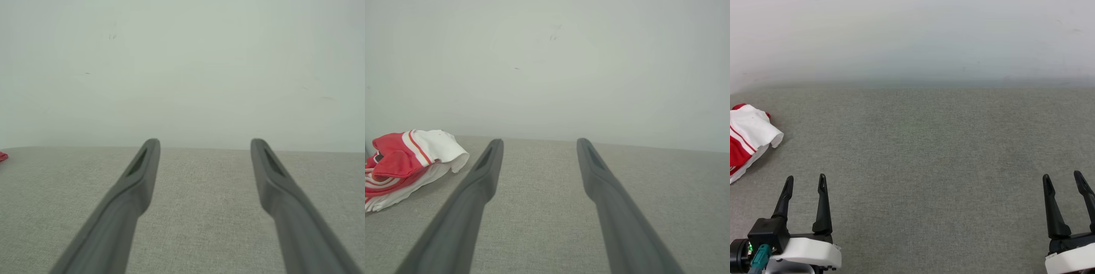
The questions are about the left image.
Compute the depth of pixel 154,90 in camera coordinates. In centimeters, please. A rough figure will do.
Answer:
66 centimeters
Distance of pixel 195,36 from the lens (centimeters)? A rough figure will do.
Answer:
57 centimeters
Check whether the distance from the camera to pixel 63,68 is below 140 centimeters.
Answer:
yes
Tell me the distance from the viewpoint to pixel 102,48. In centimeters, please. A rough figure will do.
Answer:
65 centimeters
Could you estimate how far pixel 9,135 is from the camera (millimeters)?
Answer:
897 millimeters
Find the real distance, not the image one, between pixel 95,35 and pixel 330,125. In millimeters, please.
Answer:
673 millimeters
